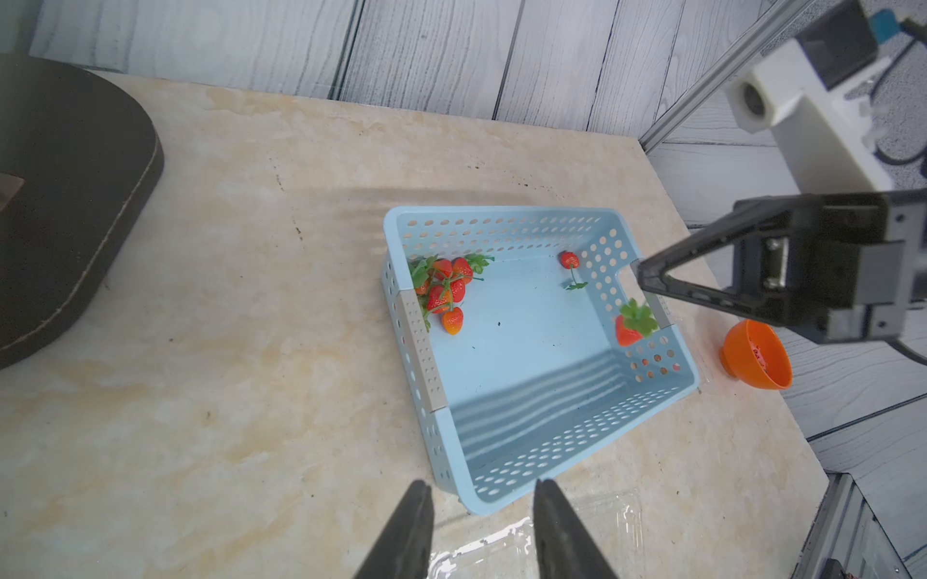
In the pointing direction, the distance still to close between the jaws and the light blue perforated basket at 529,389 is 19.7 centimetres.
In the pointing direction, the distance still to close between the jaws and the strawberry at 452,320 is 20.0 centimetres.
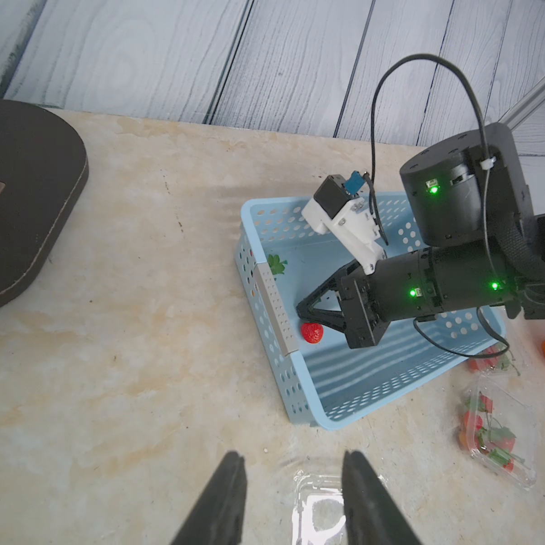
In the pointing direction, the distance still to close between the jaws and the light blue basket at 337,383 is 19.3 centimetres.
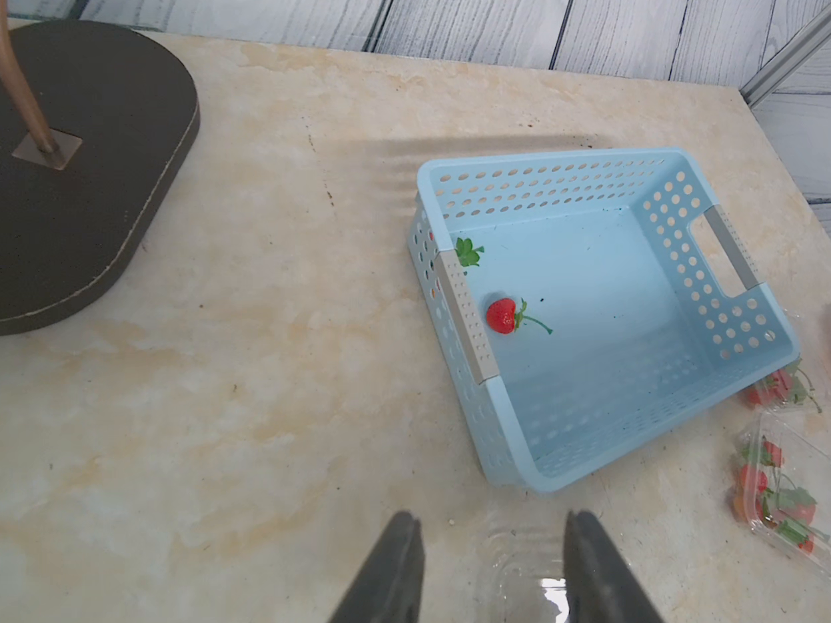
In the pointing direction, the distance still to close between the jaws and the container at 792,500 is 19.8 centimetres.
